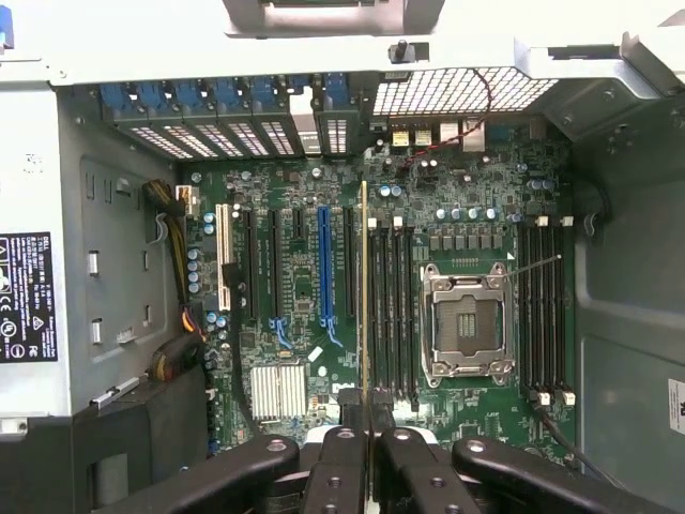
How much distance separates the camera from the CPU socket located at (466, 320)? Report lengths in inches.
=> about 13.8 inches
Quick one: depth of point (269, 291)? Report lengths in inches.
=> about 13.9 inches
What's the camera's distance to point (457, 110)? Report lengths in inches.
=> about 12.2 inches
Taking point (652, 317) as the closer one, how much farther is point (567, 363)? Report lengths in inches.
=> about 3.3 inches
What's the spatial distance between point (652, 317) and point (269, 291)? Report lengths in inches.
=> about 10.8 inches
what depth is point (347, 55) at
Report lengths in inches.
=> about 7.9 inches
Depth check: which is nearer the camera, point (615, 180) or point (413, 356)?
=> point (615, 180)
